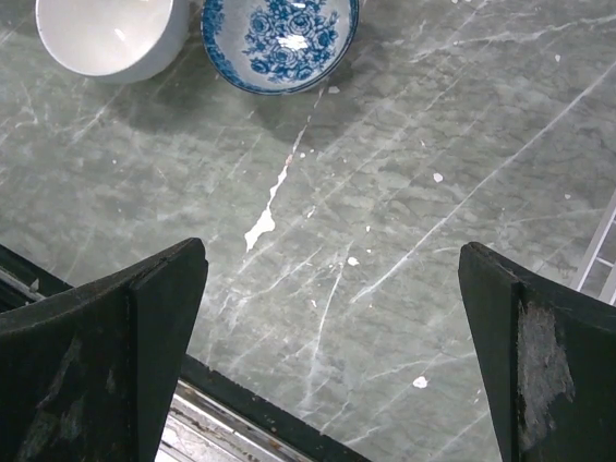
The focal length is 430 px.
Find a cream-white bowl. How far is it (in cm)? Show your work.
Position in the image: (111, 7)
Endpoints: (36, 11), (188, 11)
Apparent size = 188 − 36 = 152 px
Physical size ≈ 12.0 cm
Distance = focal length × physical size ÷ apparent size = 430 × 12.0 ÷ 152 = 33.9 cm
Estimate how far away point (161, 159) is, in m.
0.376
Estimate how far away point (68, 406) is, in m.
0.073
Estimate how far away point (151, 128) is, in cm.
38.0
